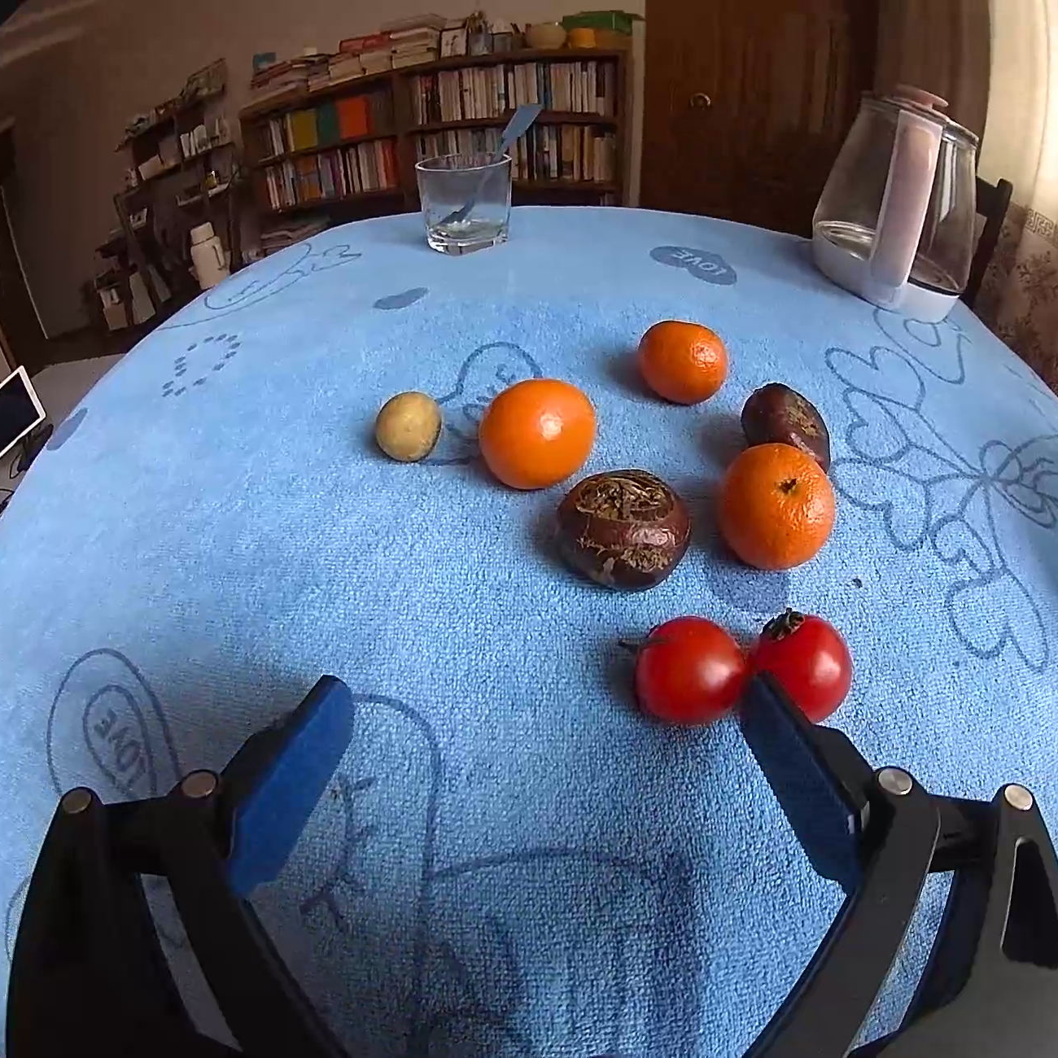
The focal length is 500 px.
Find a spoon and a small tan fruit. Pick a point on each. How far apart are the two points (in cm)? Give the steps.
Spoon: pixel (526, 115), depth ≈ 25.3 cm
Small tan fruit: pixel (408, 427), depth ≈ 17.1 cm
Gap in the image plane ≈ 25.1 cm
Depth gap = 25.3 - 17.1 = 8.2 cm
Distance = sqrt(gap in the image plane^2 + depth gap^2) = sqrt(25.1^2 + 8.2^2) = 26.4 cm
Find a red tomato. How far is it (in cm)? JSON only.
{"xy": [797, 648], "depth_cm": 10.9}
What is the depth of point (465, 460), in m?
0.18
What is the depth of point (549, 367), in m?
0.22
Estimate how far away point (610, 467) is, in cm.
18.1
